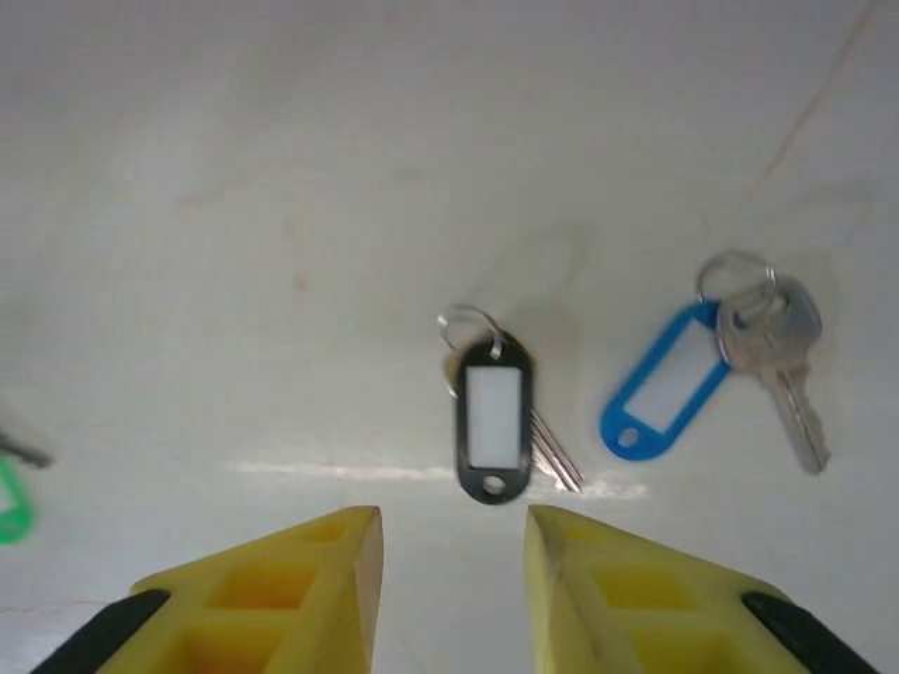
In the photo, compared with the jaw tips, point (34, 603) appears lower.
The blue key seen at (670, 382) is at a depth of 5.8 in.
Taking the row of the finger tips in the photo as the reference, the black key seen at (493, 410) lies above it.
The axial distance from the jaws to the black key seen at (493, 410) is 2.5 in.
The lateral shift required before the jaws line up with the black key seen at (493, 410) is 0.4 in right.
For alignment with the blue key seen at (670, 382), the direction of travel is right.
